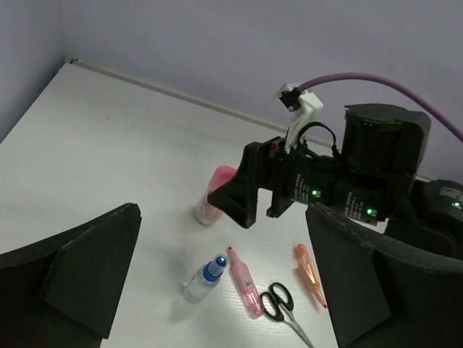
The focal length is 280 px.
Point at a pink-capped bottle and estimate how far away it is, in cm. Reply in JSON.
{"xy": [207, 214], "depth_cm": 47.1}
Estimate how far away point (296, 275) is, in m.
0.504
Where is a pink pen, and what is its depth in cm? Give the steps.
Pixel: (240, 272)
Edge pixels: (228, 246), (259, 316)
Span in pixels = √((259 − 228)² + (316 − 246)²) = 77 px
True span ≈ 11.8 cm
Distance = focal length × true span / span in pixels = 280 × 11.8 / 77 = 42.9 cm
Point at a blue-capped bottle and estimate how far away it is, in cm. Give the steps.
Pixel: (206, 278)
Edge pixels: (198, 270), (214, 286)
Span in pixels = √((214 − 198)² + (286 − 270)²) = 23 px
True span ≈ 3.0 cm
Distance = focal length × true span / span in pixels = 280 × 3.0 / 23 = 36.5 cm
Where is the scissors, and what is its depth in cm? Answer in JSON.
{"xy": [283, 307], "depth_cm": 45.8}
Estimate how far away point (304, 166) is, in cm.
30.6
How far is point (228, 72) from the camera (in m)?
0.679
